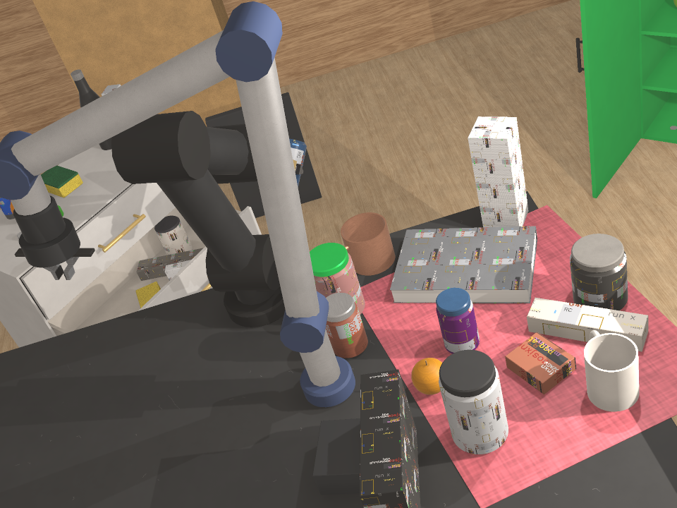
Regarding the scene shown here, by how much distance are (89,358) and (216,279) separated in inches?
12.65

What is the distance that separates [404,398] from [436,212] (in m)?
1.824

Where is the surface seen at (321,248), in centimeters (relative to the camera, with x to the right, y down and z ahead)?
(-3.1, -1.1, 153.4)

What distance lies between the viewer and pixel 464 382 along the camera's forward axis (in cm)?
120.5

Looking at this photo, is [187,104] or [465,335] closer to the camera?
[465,335]

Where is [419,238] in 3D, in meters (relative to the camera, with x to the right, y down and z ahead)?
(0.156, -0.029, 1.647)

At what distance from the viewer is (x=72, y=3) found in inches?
117.09

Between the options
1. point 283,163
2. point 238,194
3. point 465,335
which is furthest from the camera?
point 238,194

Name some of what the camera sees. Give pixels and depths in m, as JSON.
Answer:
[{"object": "jar", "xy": [473, 401], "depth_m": 1.201}]

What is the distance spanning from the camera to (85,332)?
1733 millimetres

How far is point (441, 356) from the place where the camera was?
1452 millimetres

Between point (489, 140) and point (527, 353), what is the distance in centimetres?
39.2

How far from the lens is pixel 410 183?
3.201m

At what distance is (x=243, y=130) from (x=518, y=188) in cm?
52.3

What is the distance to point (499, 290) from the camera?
149.4 cm

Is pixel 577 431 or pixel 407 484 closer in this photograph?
pixel 407 484

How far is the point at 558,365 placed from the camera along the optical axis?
52.79 inches

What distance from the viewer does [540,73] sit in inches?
140.41
